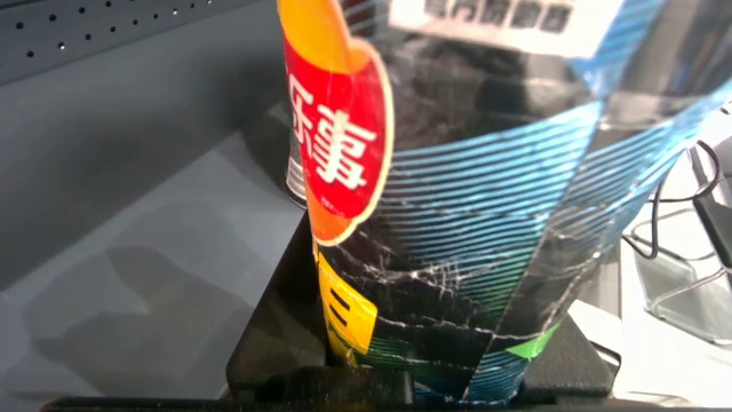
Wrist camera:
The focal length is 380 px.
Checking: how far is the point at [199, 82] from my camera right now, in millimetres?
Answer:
364
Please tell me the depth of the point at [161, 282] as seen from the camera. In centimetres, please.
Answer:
23.4
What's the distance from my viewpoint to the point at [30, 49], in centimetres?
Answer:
29.9
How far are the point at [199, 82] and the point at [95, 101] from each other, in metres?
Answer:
0.092
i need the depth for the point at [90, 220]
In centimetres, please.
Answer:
24.1
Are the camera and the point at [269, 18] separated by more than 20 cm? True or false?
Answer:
True.
